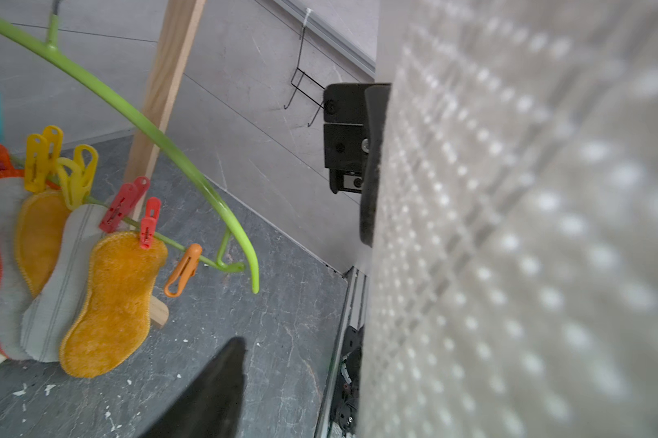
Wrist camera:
Is the orange fuzzy insole located at <108, 333> left or right of the gripper, and by how much?
a: 253 mm to the left
b: 253 mm to the right
=> a: 253 mm to the left
